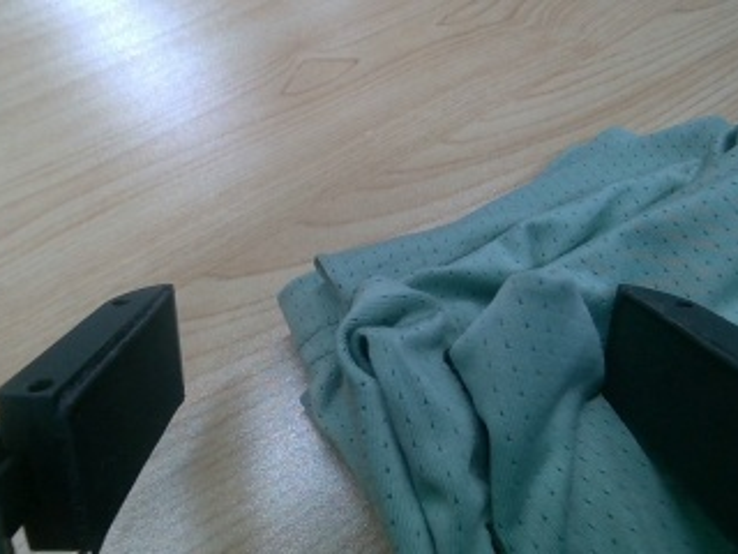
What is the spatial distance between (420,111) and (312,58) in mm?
47

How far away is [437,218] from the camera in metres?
0.14

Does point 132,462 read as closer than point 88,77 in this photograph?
Yes

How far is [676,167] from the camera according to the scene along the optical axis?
101 millimetres

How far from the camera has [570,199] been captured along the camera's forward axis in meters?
0.10

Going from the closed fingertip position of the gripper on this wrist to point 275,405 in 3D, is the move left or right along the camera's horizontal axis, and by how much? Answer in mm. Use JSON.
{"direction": "left", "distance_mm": 27}

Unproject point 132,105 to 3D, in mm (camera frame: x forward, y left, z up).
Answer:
(168, 81, 59)

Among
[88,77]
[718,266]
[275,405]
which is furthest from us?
[88,77]

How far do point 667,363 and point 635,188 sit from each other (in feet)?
0.13

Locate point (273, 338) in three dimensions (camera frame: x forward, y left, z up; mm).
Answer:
(124, 24, -15)

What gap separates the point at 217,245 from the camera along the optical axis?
0.455 feet

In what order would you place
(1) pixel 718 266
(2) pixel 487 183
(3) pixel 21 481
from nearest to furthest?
(3) pixel 21 481 → (1) pixel 718 266 → (2) pixel 487 183

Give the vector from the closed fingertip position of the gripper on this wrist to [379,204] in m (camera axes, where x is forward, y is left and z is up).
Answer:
(0.033, 0.002, 0.029)

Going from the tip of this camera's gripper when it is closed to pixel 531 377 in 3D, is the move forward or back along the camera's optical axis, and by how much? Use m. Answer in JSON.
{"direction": "back", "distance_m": 0.047}

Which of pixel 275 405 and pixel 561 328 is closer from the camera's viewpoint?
pixel 561 328

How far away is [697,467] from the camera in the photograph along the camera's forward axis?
6.7cm

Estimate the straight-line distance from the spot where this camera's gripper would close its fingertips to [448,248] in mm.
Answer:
26

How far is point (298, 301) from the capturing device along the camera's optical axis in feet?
0.30

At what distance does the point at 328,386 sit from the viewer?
0.09 metres

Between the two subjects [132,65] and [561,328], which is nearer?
[561,328]

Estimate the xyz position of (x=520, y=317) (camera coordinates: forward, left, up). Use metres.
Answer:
(0.067, -0.020, -0.005)

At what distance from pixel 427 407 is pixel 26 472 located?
0.05 metres

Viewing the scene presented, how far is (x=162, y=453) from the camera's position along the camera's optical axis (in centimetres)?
10.9

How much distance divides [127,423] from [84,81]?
15.2 cm

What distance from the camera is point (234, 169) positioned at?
15.3cm

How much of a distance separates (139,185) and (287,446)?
0.09 m

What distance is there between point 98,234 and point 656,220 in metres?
0.14
